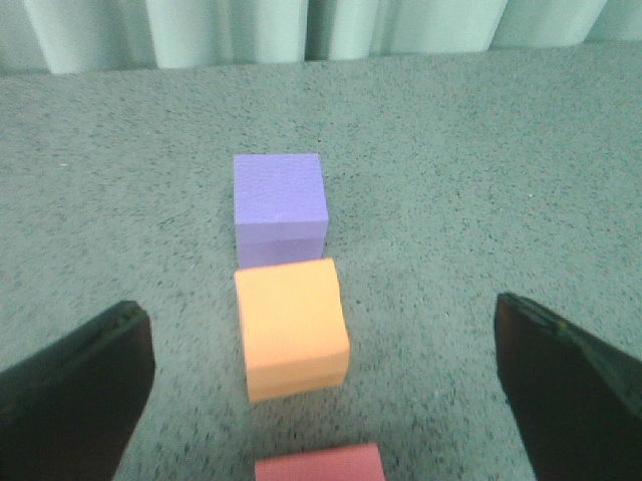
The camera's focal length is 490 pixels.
**To be placed on the orange cube at pixel (291,313), does the red-pink cube at pixel (351,463) have to go down or up in the frame?**
Up.

**Is a finger opening of 100 mm wide enough for the orange cube at pixel (291,313)?**
Yes.

